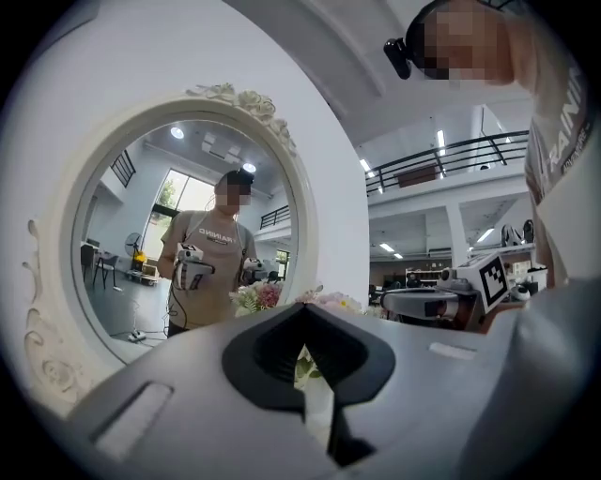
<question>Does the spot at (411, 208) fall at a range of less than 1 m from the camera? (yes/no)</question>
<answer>no</answer>
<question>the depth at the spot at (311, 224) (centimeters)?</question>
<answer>approximately 36.5 cm</answer>
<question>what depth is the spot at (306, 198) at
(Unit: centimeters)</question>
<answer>approximately 36.4 cm</answer>
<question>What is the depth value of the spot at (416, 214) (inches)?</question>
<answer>approximately 83.9 in</answer>
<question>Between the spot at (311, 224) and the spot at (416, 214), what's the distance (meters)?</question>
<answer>approximately 2.717 m</answer>
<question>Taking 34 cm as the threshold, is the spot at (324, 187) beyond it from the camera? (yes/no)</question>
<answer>yes</answer>
